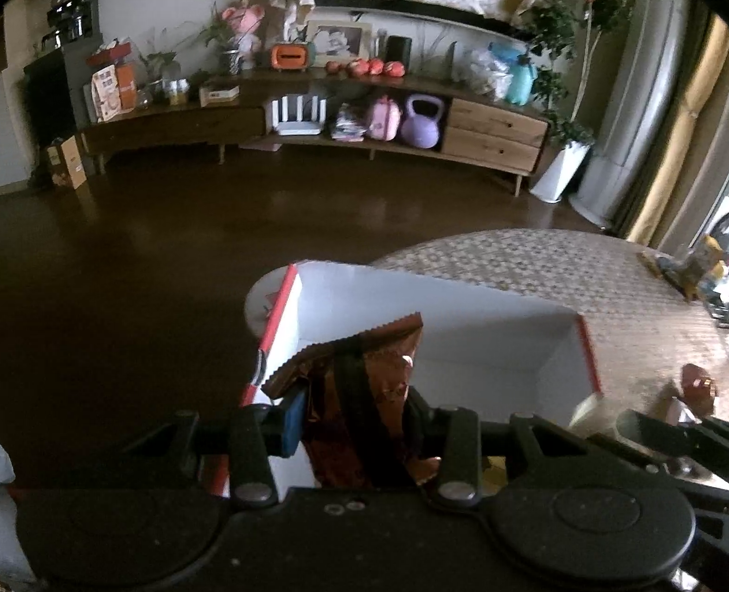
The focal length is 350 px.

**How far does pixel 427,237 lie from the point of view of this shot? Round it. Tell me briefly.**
Roughly 1.3 metres.

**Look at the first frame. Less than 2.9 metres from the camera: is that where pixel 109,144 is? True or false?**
True.

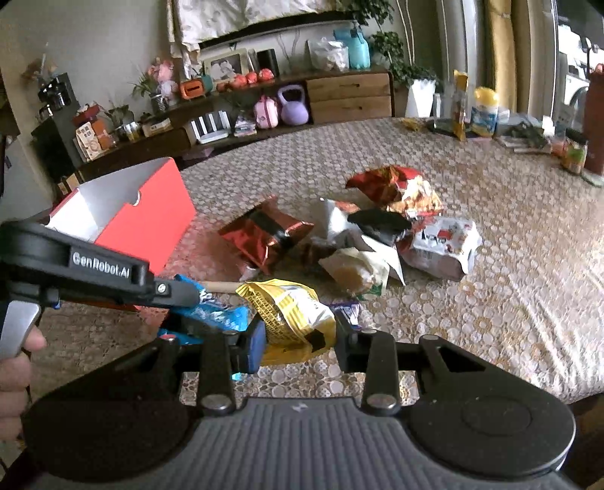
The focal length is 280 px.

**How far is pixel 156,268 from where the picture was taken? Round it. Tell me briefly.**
The depth is 0.3 metres.

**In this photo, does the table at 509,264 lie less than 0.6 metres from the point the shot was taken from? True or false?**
True.

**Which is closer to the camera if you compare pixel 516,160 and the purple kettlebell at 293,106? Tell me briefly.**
Pixel 516,160 is nearer.

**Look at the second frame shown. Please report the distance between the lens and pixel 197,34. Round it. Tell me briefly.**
About 1.4 metres from the camera.

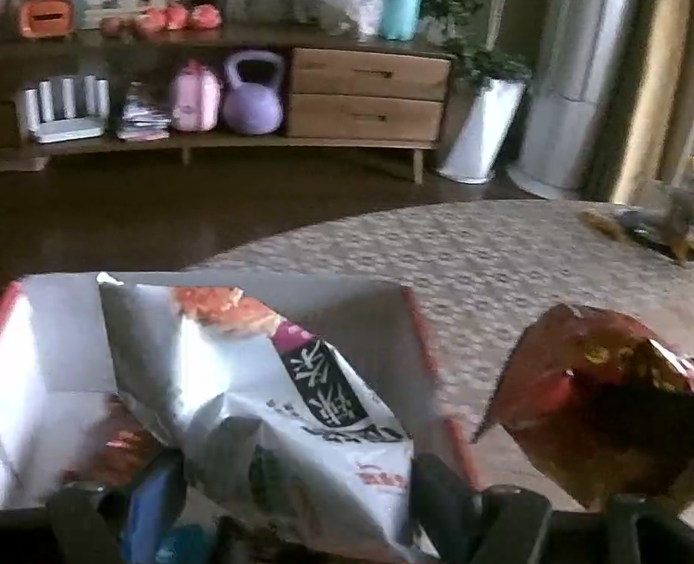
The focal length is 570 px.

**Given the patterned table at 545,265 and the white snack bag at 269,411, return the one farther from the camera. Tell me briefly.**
The patterned table lies farther out.

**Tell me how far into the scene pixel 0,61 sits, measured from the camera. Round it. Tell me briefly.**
That's 1.4 metres.

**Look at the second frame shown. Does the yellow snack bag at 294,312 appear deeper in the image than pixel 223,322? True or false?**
False.

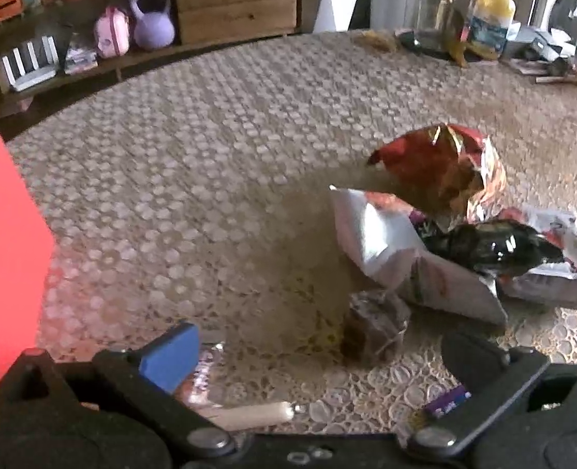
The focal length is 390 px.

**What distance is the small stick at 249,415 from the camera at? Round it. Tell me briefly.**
I'd estimate 0.2 metres.

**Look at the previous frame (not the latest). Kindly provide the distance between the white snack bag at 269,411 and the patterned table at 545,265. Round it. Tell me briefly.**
About 0.6 metres, straight-line.

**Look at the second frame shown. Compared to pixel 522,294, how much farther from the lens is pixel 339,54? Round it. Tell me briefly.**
It's 1.1 metres deeper.

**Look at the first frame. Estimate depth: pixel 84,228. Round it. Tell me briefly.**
Pixel 84,228 sits about 1.2 metres away.

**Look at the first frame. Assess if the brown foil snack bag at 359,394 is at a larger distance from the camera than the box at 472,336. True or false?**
False.

